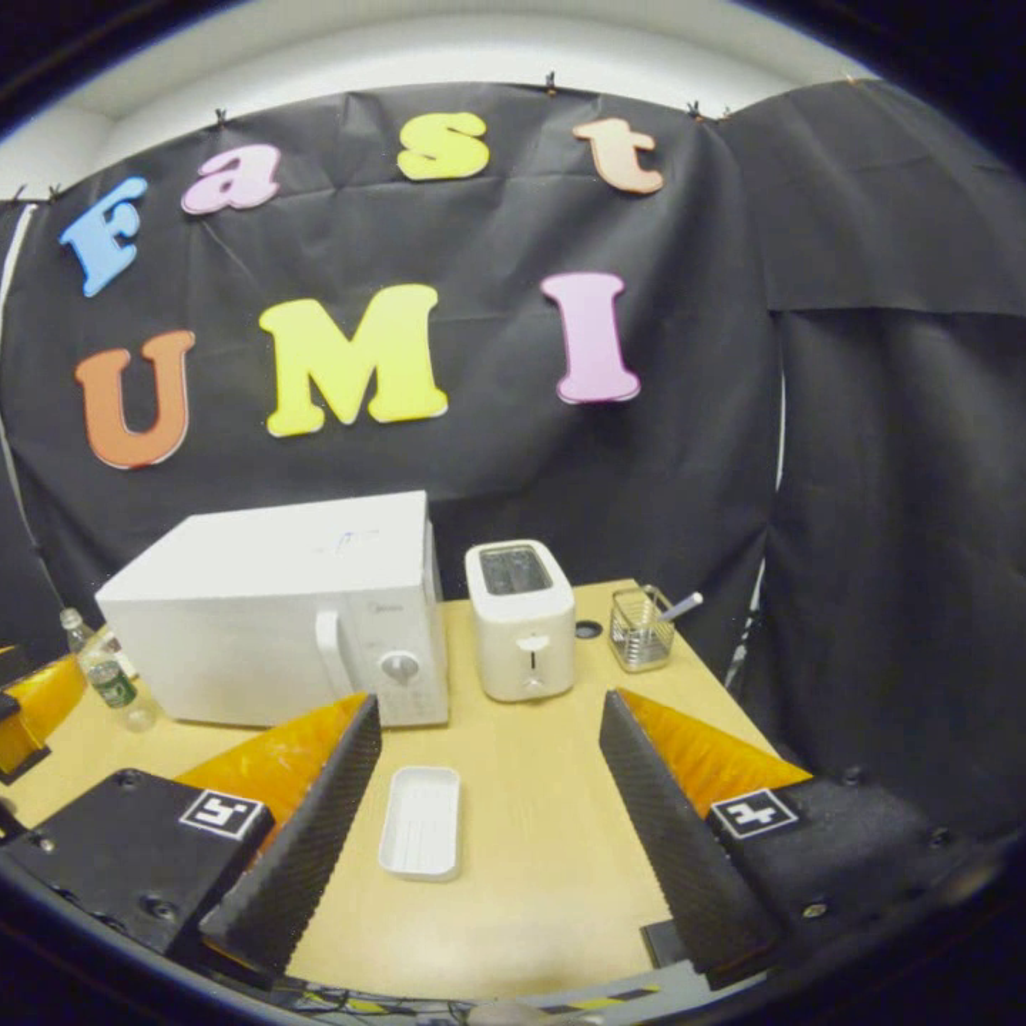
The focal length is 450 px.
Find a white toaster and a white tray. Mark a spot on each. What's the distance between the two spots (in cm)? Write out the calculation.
White toaster: at (510, 567), depth ≈ 62.7 cm
White tray: at (422, 793), depth ≈ 40.4 cm
Offset across the image ≈ 27.7 cm
Depth offset = 62.7 - 40.4 = 22.3 cm
Straight-line distance = sqrt(offset across the image^2 + depth offset^2) = sqrt(27.7^2 + 22.3^2) = 35.6 cm
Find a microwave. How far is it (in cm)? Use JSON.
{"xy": [271, 610], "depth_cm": 42.8}
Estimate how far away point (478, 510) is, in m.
0.89
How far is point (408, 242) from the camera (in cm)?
71.7
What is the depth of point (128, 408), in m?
0.72
